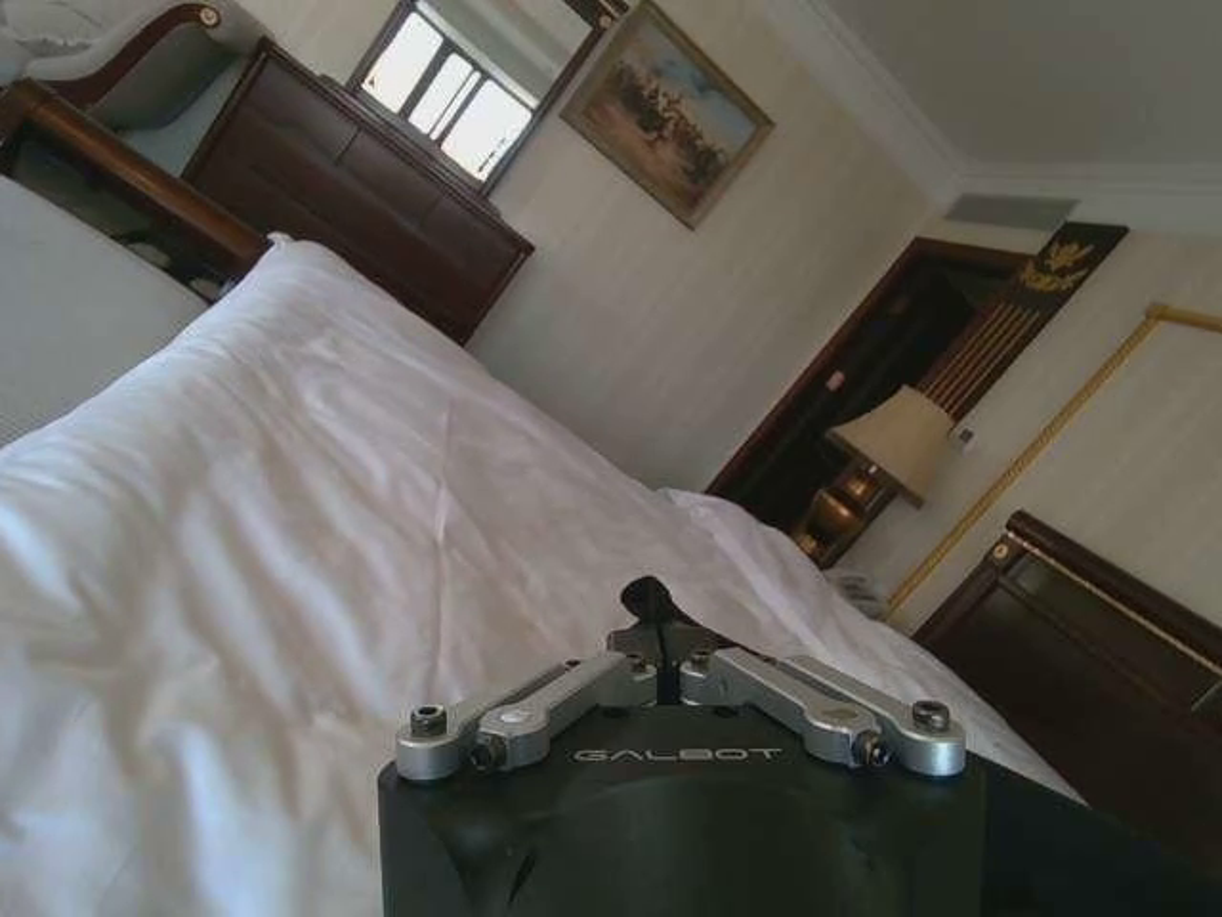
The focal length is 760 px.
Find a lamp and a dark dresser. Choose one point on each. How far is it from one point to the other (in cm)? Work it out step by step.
Lamp: at (898, 438), depth ≈ 261.2 cm
Dark dresser: at (294, 157), depth ≈ 269.8 cm
Gap in the image plane ≈ 237.1 cm
Depth gap = 269.8 - 261.2 = 8.6 cm
Distance = √(gap in the image plane² + depth gap²) = √(237.1² + 8.6²) = 237.3 cm
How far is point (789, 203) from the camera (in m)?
3.63
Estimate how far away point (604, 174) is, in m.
3.40
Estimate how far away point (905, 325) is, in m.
3.78
